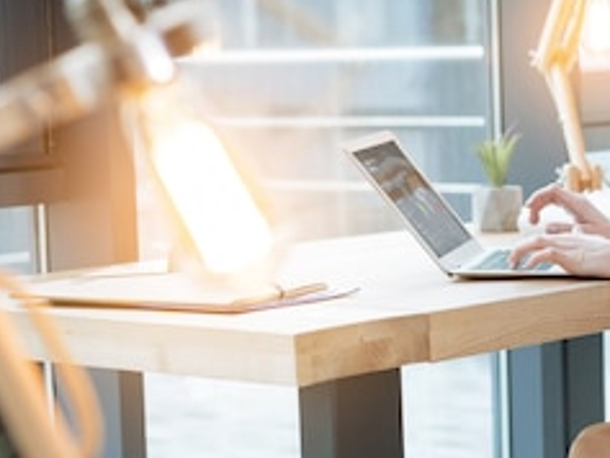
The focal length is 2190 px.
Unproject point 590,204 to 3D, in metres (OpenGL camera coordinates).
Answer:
(0.43, 0.04, -3.28)

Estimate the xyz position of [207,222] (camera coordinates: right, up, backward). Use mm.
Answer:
(-60, 4, -1363)

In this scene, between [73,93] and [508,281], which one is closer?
[73,93]

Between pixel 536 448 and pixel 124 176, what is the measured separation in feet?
3.55

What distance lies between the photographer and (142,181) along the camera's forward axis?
3608mm

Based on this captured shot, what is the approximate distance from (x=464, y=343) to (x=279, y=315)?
0.23 metres

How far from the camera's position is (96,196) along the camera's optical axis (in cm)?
344

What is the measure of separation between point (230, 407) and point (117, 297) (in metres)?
0.95

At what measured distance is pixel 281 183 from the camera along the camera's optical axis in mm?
3874

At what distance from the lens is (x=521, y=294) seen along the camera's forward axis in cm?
279

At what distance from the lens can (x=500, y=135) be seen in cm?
416

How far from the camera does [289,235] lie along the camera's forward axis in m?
3.79

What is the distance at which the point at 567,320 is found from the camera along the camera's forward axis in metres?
2.84

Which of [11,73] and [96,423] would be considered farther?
[11,73]

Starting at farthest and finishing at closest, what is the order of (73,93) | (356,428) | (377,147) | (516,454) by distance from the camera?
(516,454) → (377,147) → (356,428) → (73,93)

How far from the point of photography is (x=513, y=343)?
2754mm

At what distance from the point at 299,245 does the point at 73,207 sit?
395mm

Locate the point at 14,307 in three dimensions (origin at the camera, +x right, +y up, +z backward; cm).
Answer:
(-37, -10, -283)

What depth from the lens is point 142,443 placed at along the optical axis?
3.51m

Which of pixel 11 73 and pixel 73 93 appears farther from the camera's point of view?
pixel 11 73

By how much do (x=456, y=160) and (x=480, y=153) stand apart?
1.82ft

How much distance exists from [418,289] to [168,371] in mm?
419

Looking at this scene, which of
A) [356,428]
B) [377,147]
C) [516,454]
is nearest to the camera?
[356,428]
